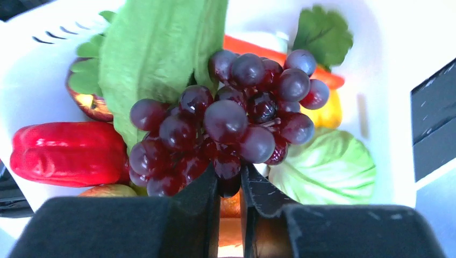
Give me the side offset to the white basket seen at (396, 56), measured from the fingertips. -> right 0.118 meters
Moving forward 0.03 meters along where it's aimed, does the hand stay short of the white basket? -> yes
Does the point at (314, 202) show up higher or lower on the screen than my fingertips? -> lower
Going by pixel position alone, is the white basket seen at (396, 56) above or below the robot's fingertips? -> above
